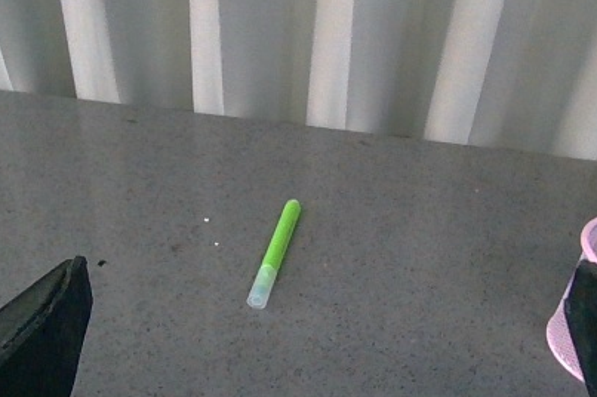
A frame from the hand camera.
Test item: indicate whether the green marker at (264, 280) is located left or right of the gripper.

From what I can see, left.

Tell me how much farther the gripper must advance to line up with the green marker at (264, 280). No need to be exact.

29 cm along the approach axis.

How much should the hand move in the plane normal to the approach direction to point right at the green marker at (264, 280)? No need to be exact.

You'd move 1 cm to the left and 25 cm down.

